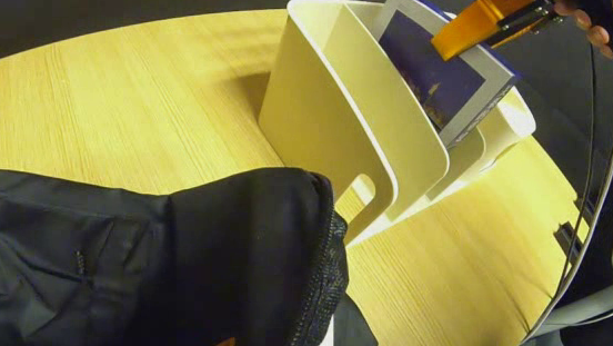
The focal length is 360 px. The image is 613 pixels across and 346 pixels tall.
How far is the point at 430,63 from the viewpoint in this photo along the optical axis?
1.056ft

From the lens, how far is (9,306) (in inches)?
7.54

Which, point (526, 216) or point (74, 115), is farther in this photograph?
point (526, 216)

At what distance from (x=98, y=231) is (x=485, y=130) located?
464 mm

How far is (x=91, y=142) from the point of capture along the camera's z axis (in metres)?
0.35

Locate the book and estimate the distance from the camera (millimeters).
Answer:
(442,81), 318 millimeters

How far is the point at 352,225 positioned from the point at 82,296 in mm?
254

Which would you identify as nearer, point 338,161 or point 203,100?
point 338,161

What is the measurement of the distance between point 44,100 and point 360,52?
0.40 metres

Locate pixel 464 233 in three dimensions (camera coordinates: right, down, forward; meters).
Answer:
(0.220, 0.086, 0.448)

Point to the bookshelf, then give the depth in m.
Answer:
(337, 104), 0.298 m

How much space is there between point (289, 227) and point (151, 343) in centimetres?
18.2

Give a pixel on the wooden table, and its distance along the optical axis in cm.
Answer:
[114,92], 40.7 cm

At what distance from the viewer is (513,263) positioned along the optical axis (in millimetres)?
449

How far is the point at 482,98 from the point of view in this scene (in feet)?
0.95

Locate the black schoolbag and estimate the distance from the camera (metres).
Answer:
[59, 293], 0.219 metres

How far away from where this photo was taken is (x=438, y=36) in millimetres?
297

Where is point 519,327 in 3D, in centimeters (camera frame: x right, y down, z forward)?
(31.0, 22.6, 38.9)

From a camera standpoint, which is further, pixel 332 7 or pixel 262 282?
pixel 332 7

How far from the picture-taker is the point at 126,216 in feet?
0.86

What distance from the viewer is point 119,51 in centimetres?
45.4
